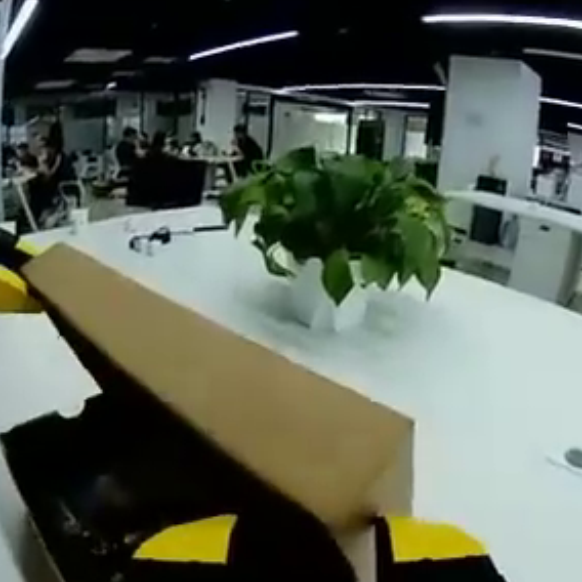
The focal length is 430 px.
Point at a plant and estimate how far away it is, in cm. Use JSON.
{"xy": [357, 214], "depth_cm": 60.1}
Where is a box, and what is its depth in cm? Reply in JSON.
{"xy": [203, 427], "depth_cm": 12.7}
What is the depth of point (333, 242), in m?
0.61
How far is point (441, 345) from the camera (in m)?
0.70
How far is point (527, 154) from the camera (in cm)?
483.2
